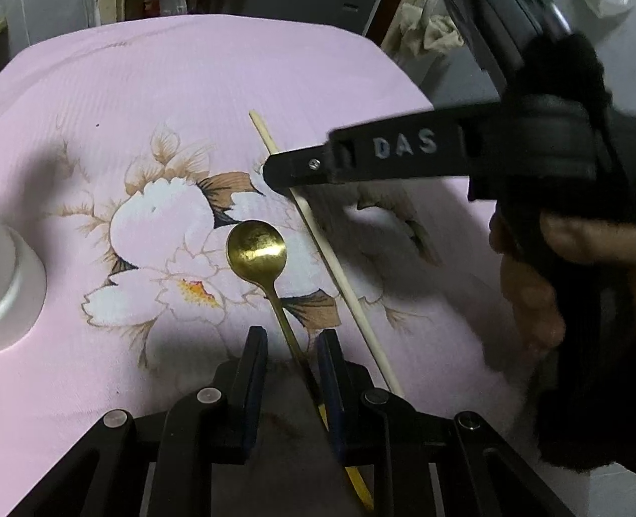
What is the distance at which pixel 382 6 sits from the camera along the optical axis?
64.6 cm

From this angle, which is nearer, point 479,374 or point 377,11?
point 479,374

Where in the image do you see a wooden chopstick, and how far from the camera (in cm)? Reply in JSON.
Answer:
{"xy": [332, 261], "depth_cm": 15.3}

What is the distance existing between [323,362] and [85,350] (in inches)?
3.86

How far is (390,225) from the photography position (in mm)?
179

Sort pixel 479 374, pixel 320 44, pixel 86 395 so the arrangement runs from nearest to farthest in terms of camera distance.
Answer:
pixel 86 395
pixel 479 374
pixel 320 44

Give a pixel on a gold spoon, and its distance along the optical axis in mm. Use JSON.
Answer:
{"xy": [257, 251], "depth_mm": 136}

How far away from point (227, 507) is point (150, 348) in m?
0.07

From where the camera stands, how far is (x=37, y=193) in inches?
4.56

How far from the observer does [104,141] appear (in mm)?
142

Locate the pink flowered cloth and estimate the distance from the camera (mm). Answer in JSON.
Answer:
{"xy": [177, 75], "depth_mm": 186}

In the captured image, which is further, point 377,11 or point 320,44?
point 377,11

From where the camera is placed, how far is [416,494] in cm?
4.6

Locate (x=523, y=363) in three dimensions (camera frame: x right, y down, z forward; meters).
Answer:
(0.134, 0.066, 0.160)

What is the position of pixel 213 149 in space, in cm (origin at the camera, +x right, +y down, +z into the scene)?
(-5.9, -6.2, 16.2)

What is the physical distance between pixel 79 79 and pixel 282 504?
0.29m

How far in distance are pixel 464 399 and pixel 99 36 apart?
42.2 centimetres

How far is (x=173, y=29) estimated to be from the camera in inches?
8.60

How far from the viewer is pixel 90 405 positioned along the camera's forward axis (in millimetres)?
88

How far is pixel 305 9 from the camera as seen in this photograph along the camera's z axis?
80.5 cm
